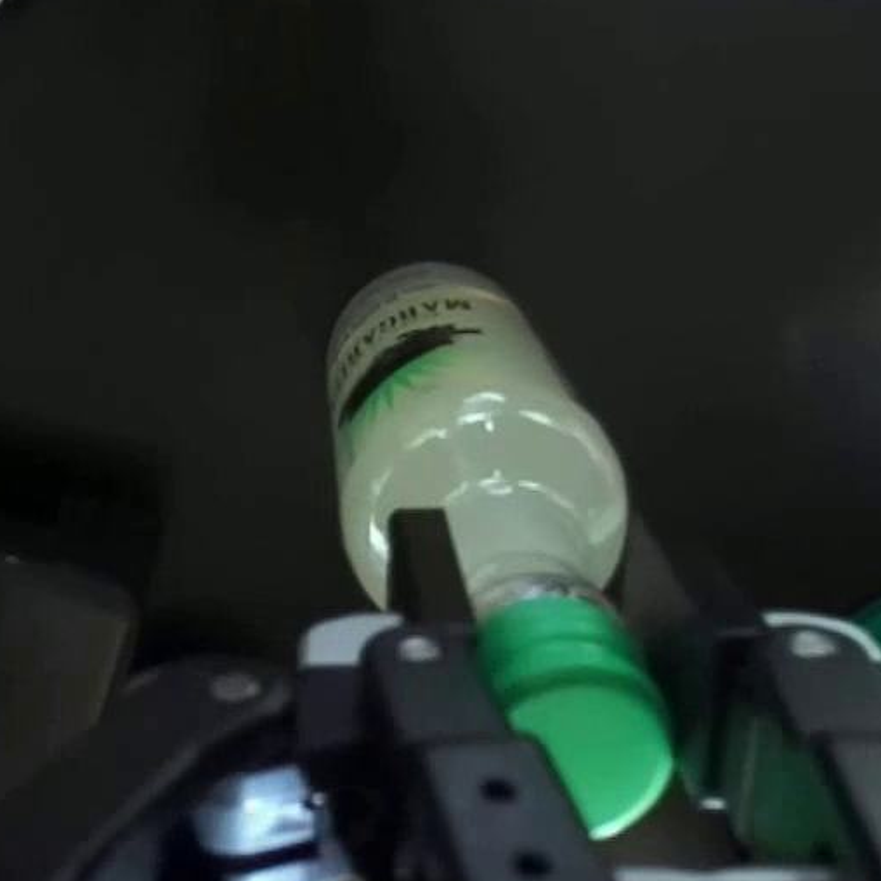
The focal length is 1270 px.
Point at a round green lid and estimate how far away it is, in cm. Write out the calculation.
Location: (561, 661)
Edges: (524, 602), (647, 811)
Span in the image = √((647 - 524)² + (811 - 602)²) = 243 px
Actual span ≈ 2.8 cm
Distance = focal length · actual span / span in the image = 1270 · 2.8 / 243 = 14.6 cm
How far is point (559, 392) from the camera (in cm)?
21.1
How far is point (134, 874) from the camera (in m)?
0.098
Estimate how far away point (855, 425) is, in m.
0.313
